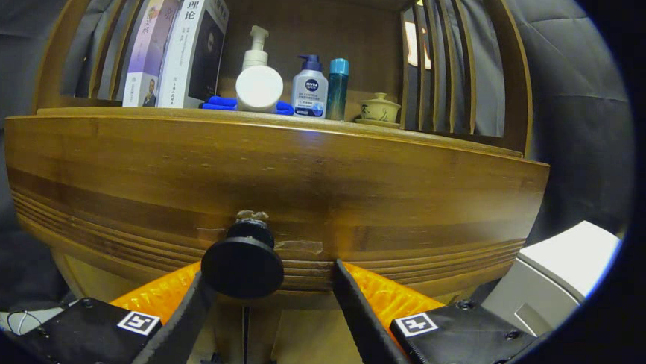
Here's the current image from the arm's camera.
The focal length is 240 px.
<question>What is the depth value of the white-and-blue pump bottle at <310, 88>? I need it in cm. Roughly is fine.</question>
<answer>39</answer>
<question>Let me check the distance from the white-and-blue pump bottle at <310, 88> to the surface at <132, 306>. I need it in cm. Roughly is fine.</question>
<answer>41</answer>
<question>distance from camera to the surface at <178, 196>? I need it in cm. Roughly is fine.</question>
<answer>12</answer>
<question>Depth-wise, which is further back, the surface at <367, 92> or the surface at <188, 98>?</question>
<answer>surface at <367, 92></answer>
